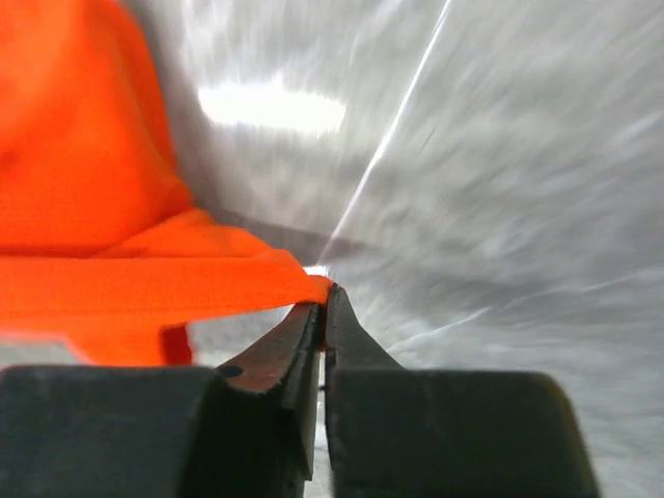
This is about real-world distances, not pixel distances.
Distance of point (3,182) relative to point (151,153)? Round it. 6cm.
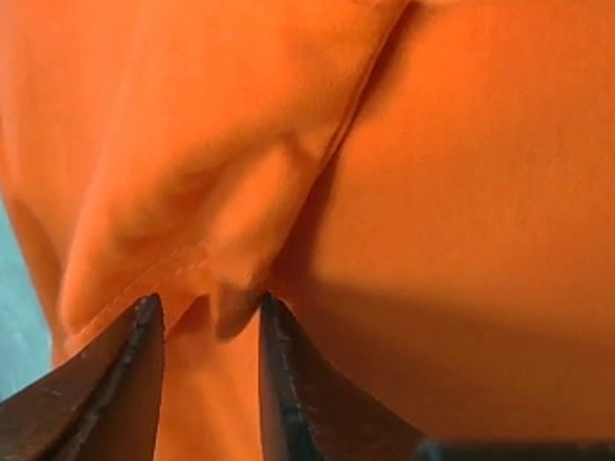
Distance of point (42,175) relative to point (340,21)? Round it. 15cm.
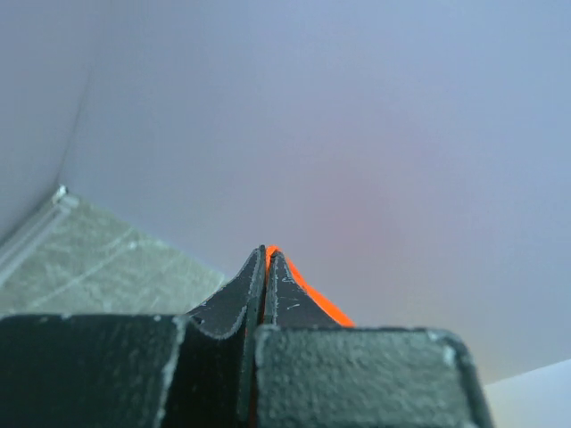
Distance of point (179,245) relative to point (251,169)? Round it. 28cm.
